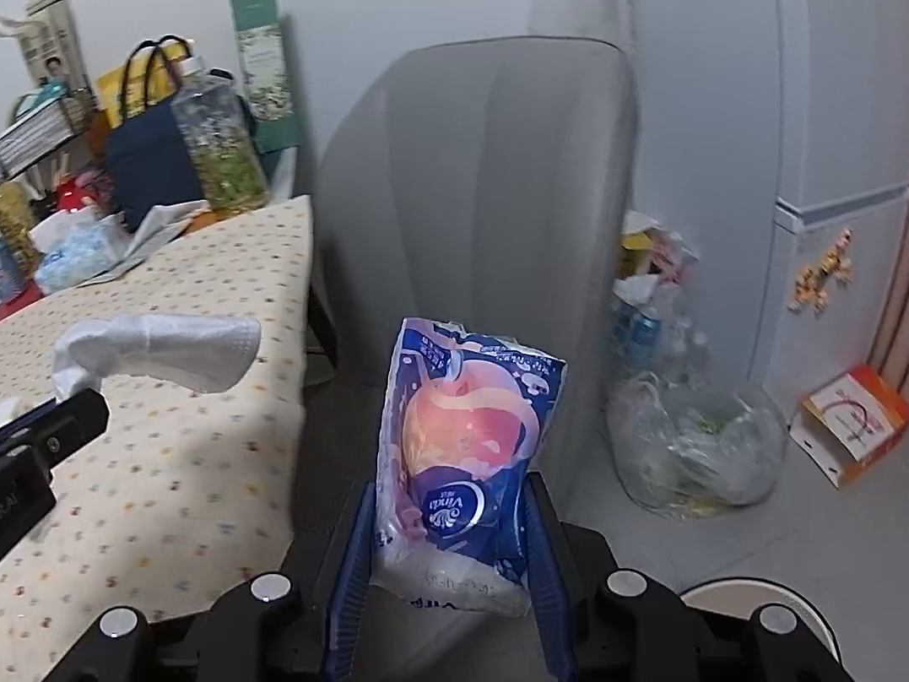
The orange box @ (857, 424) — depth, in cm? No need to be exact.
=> Approximately 86 cm
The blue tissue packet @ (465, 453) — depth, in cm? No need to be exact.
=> Approximately 12 cm
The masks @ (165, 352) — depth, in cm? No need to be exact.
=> Approximately 17 cm
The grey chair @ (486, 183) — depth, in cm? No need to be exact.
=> Approximately 55 cm
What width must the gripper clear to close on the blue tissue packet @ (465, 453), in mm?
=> Approximately 36 mm
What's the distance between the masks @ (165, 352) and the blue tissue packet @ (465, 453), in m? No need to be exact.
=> Approximately 0.12 m
